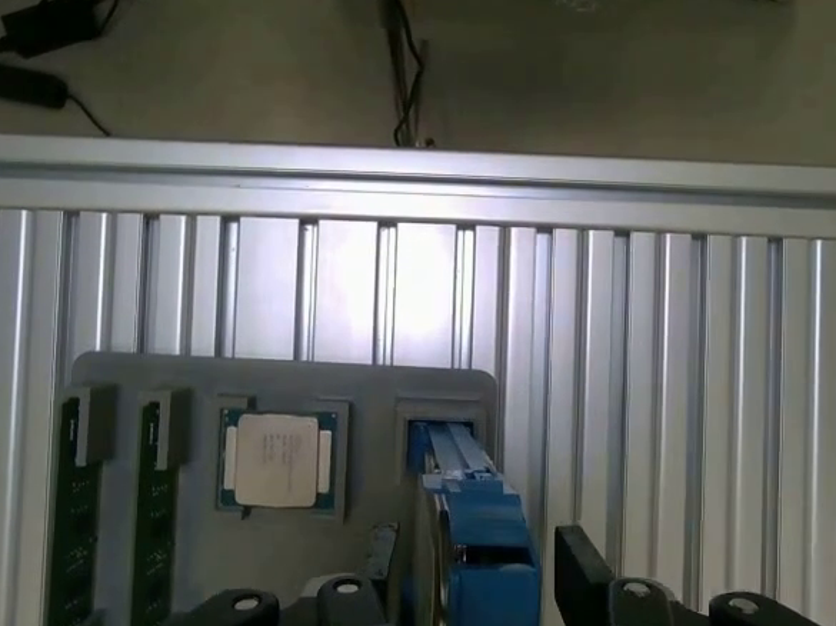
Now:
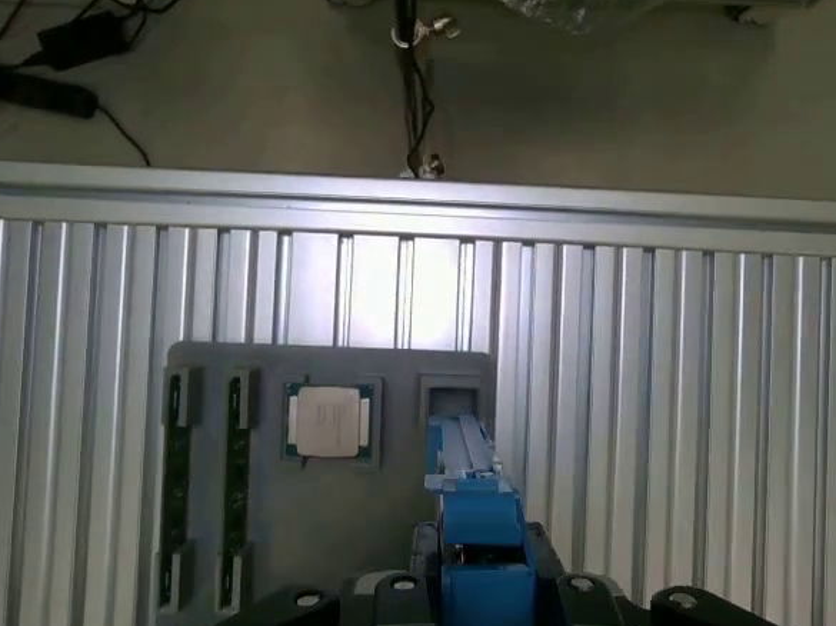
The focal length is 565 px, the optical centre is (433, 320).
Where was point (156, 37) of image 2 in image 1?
[130, 21]
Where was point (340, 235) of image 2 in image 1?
[302, 220]
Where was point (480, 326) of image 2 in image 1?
[483, 337]
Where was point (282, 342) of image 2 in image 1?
[227, 354]
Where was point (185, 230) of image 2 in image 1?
[101, 216]
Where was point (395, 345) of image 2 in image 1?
[373, 360]
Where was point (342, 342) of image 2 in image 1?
[305, 356]
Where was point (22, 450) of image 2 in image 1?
out of view
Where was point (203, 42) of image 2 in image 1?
[181, 25]
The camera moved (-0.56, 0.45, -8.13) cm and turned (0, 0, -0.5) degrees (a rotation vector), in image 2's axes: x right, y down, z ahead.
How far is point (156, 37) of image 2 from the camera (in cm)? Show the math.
In image 1: (130, 21)
Lens distortion: small
Without the rotation = (130, 21) rotated by (0, 0, 0.5) degrees = (133, 18)
Parallax in x = 133 - 156 = -23 px
Pixels from centre = 133 - 433 = -300 px
Depth = (focal length * move right - pixels from centre * move ahead) / parallax = (565 * (-0.56) - (-300) * (-8.13)) / (-23) = (-316.4 - 2439) / (-23) = -2755.4 / (-23) = 119.8 cm
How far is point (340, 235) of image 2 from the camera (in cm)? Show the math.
In image 1: (302, 220)
Lens distortion: small
Without the rotation = (302, 220) rotated by (0, 0, 0.5) degrees = (303, 219)
Parallax in x = 303 - 340 = -37 px
Pixels from centre = 303 - 433 = -130 px
Depth = (focal length * move right - pixels from centre * move ahead) / parallax = (565 * (-0.56) - (-130) * (-8.13)) / (-37) = (-316.4 - 1056.9) / (-37) = -1373.3 / (-37) = 37.1 cm
